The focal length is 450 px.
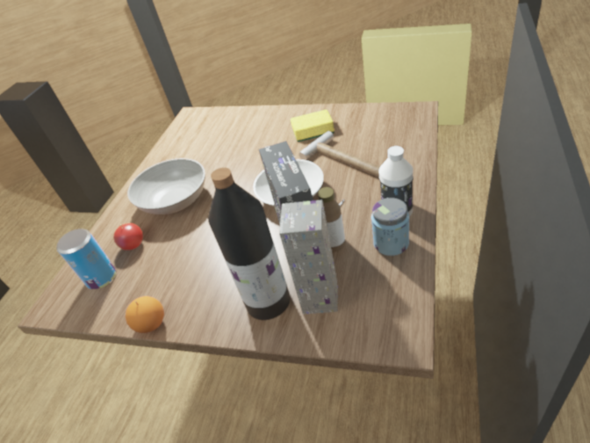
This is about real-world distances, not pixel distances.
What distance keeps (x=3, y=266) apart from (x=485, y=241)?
2.46 meters

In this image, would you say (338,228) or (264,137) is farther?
(264,137)

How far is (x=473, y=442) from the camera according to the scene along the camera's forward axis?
1.45m

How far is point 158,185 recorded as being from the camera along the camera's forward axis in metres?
1.18

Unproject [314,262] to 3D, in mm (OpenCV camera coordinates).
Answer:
(32, 66, 727)

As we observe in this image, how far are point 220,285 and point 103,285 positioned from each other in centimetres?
25.6

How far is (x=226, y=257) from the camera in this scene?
731 mm

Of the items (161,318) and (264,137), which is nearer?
(161,318)

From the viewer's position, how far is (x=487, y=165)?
7.937 feet

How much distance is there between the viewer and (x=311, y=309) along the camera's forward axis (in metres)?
0.82

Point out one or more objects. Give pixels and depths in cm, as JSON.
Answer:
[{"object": "sponge", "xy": [312, 126], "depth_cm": 121.9}, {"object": "bowl", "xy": [168, 186], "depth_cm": 118.5}, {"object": "box", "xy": [309, 256], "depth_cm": 71.8}, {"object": "bottle", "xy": [397, 178], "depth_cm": 88.4}]

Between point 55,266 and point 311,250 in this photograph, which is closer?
point 311,250

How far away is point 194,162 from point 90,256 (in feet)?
1.17

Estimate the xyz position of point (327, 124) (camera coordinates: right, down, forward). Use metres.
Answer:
(0.088, -0.265, 1.220)

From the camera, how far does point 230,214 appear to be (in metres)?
0.67

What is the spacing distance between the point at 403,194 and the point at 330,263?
25.1cm

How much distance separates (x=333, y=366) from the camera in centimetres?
76.9

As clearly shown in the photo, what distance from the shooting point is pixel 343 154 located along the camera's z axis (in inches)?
44.23
